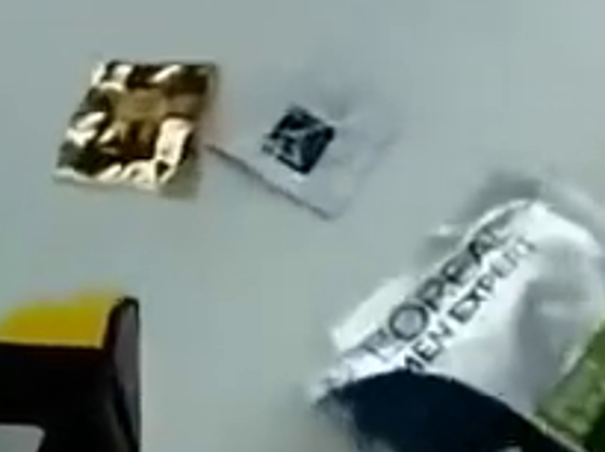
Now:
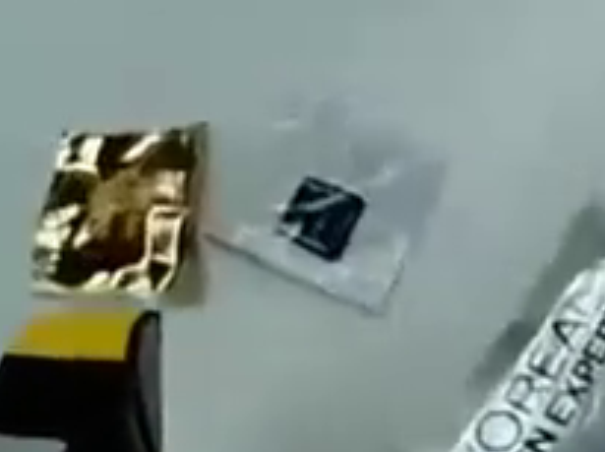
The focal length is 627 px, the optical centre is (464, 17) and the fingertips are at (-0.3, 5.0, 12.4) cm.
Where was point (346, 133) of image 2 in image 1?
[329, 77]
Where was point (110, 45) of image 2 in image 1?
out of view
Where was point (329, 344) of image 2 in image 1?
[289, 237]
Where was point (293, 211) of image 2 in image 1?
[278, 133]
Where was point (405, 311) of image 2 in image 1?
[353, 219]
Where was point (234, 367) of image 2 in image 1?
[212, 248]
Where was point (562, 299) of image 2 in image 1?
[478, 225]
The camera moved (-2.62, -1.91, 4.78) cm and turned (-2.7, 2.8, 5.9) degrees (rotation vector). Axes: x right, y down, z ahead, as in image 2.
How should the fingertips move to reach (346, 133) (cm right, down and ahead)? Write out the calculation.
In image 1: (329, 77)
Lens distortion: small
Corrected for the turn = (329, 77) rotated by (2.7, -2.8, -5.9) degrees = (303, 63)
Parallax in y = 63 − 133 = -70 px
Pixels from centre = 63 − 17 = 46 px
Depth = (focal length × move down − pixels from centre × move ahead) / parallax = (627 × (-1.91) − 46 × 4.78) / (-70) = (-1197.57 − 219.88) / (-70) = -1417.45 / (-70) = 20.2 cm
Right of the camera = (x − centre x) × depth / focal length = (346 − 464) × 20.2 / 627 = -3.8 cm
Down from the camera = (y − centre y) × depth / focal length = (133 − 17) × 20.2 / 627 = 3.7 cm
Offset = (right, down, depth) − fingertips = (-3.8, 3.7, 20.2) − (-0.3, 5.0, 12.4) = (-3.5, -1.3, 7.8) cm
Between the fingers? no
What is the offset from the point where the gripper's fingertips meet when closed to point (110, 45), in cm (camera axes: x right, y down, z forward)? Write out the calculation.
In image 1: out of view, so can't triangulate
Depth ≈ 23.1 cm
Right of the camera ≈ -14.8 cm
Down from the camera ≈ 1.2 cm
Offset = (right, down, depth) − fingertips = (-14.8, 1.2, 23.1) − (-0.3, 5.0, 12.4) = (-14.5, -3.8, 10.7) cm
Between the fingers? no
